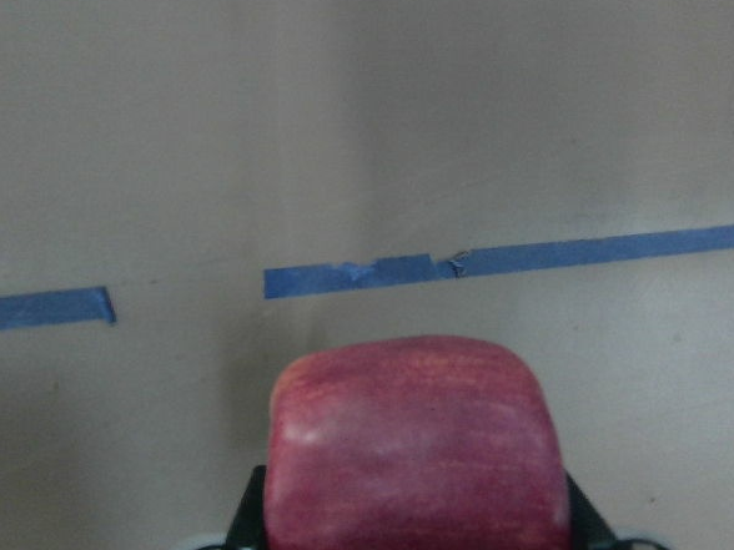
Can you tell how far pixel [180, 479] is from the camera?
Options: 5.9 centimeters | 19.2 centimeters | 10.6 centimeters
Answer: 19.2 centimeters
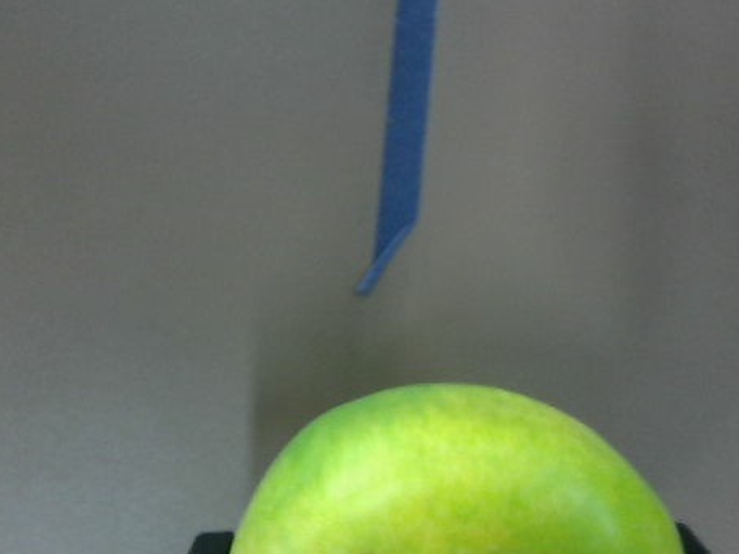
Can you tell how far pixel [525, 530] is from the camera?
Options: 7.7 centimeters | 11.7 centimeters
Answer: 11.7 centimeters
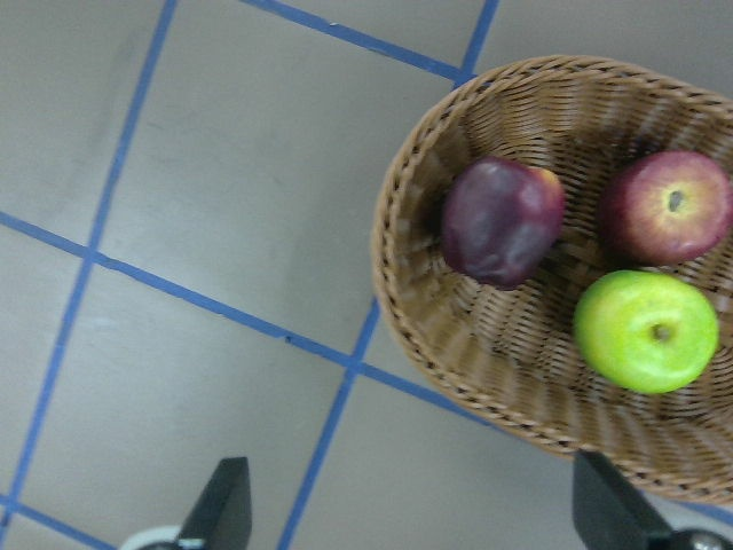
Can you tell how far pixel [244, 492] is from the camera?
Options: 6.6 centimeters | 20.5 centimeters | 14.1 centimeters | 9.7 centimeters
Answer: 14.1 centimeters
